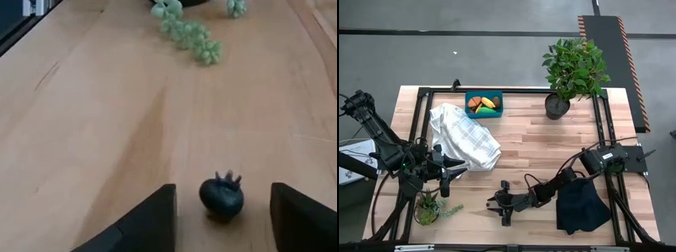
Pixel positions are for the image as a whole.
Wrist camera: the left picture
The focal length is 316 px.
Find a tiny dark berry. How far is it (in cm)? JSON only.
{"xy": [220, 198], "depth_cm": 10.4}
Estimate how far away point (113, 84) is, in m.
0.180
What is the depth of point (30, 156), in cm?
13.9
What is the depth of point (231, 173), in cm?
12.2
